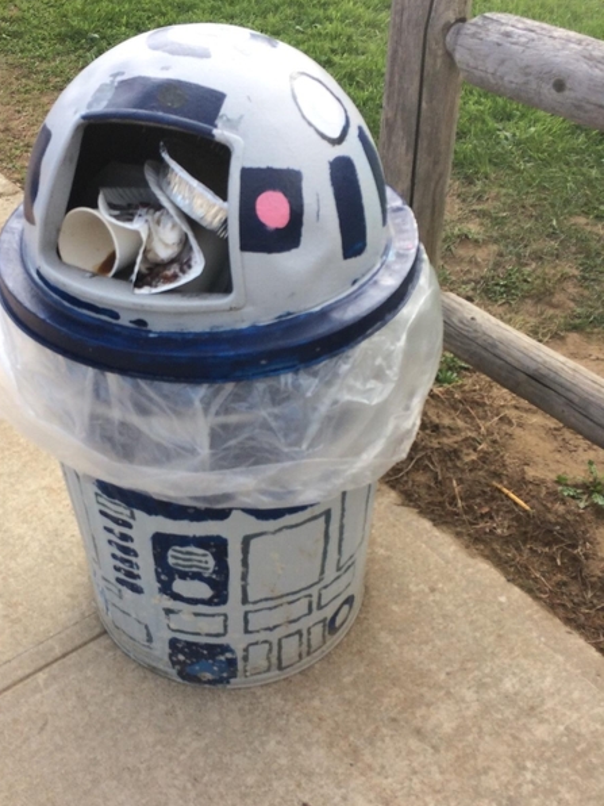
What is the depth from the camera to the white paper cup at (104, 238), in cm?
154.4
